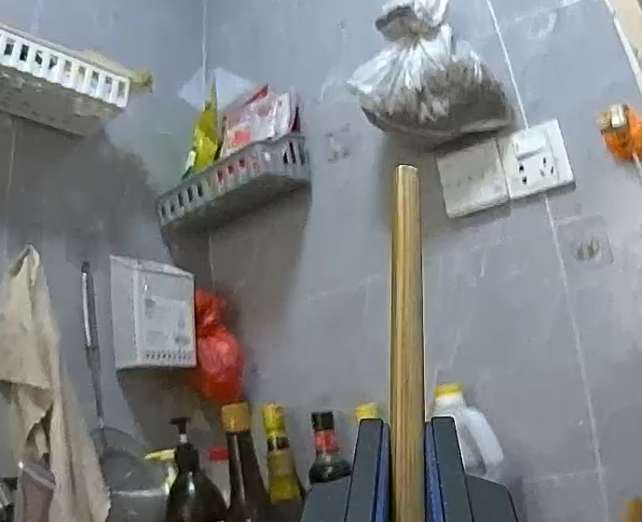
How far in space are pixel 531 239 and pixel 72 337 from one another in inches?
24.61

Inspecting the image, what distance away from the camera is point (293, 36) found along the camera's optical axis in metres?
0.970

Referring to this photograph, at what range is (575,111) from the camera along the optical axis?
65.0 centimetres

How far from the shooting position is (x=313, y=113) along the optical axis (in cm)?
91.1

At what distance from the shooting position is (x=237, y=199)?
880 millimetres

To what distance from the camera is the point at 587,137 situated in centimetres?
63.7

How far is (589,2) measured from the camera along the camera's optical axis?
2.151 feet

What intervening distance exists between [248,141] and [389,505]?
0.806m

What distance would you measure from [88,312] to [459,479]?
77.6cm

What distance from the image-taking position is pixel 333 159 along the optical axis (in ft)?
2.856

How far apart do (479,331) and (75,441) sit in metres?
0.525

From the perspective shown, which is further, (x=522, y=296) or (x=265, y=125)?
(x=265, y=125)

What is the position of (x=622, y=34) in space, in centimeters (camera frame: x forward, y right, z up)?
(62.5, 37.9, 29.9)

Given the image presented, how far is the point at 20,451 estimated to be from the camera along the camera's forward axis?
611mm

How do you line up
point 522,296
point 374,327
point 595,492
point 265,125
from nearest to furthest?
1. point 595,492
2. point 522,296
3. point 374,327
4. point 265,125

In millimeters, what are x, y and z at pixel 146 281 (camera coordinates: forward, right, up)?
(796, -250, -28)

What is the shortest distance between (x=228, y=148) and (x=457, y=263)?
1.318 feet

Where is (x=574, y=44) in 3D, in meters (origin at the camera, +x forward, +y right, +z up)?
(0.661, 0.323, 0.290)

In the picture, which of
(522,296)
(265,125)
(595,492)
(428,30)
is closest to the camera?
(595,492)

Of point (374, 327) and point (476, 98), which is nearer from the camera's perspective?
point (476, 98)

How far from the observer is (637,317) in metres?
0.574

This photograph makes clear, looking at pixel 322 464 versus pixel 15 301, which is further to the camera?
pixel 322 464

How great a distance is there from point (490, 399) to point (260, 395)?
385 mm
